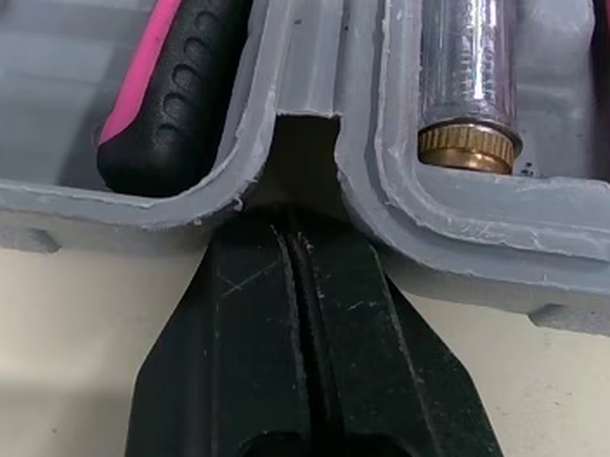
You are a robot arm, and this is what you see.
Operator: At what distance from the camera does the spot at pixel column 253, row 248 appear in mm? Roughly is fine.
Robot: 77 mm
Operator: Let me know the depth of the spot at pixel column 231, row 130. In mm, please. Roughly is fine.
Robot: 82 mm
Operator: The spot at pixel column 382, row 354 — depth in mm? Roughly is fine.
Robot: 65 mm
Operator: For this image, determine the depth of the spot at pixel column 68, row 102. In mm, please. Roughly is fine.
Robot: 96 mm
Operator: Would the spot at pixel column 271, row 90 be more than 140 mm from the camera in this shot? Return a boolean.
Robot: False
